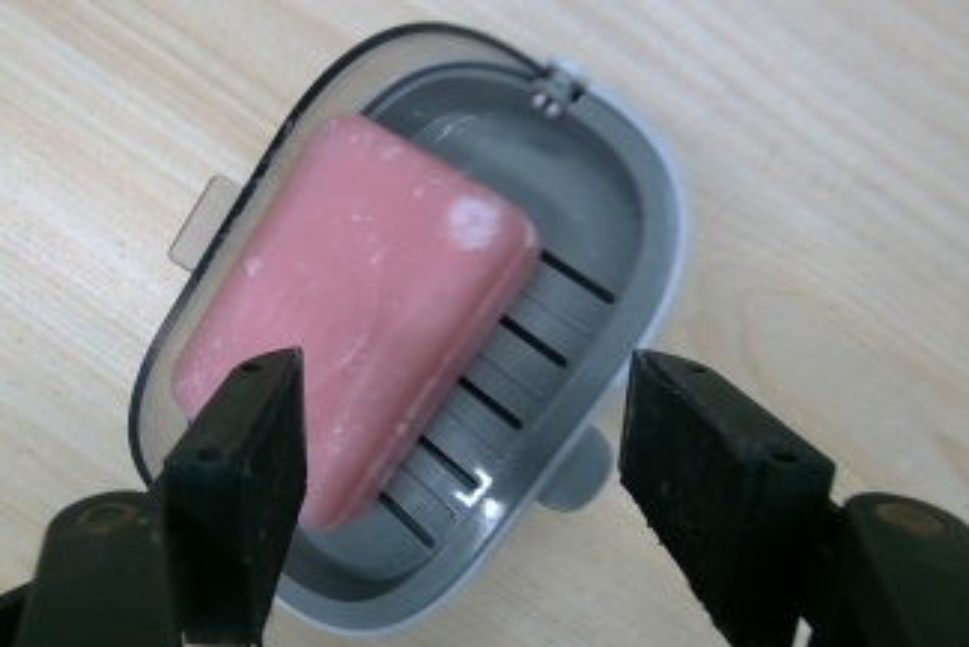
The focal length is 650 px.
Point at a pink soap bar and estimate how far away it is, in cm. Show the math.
Pixel: (383, 266)
Edge pixels: (243, 256), (446, 392)
Span in pixels = √((446 − 243)² + (392 − 256)²) = 244 px
True span ≈ 6.1 cm
Distance = focal length × true span / span in pixels = 650 × 6.1 / 244 = 16.2 cm
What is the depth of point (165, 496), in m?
0.070
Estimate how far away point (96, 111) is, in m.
0.181
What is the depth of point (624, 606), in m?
0.199
